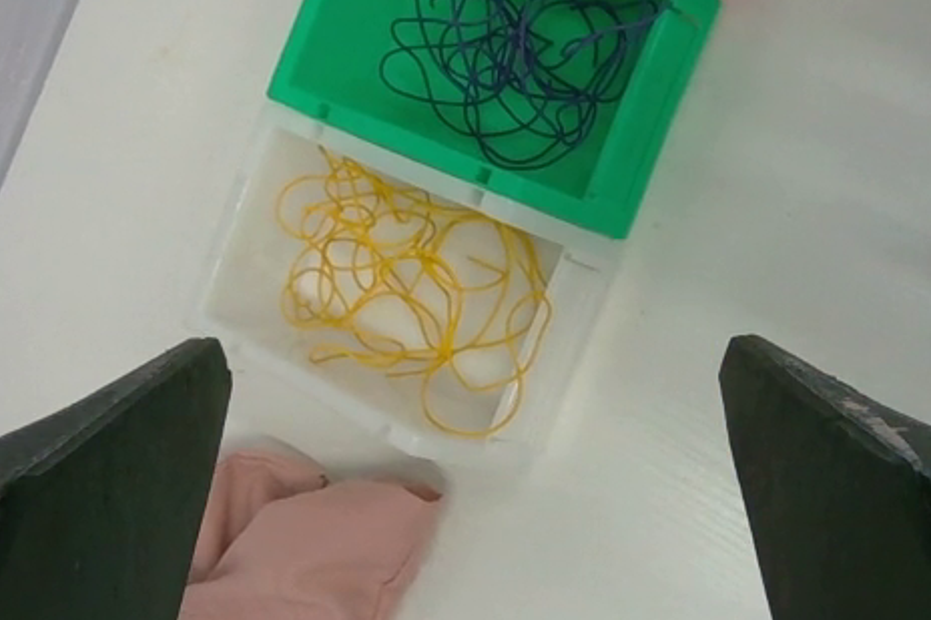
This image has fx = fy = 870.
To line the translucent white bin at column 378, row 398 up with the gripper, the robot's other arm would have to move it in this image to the right.
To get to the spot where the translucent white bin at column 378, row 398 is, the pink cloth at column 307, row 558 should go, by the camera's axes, 39 mm right, 85 mm up and 29 mm back.
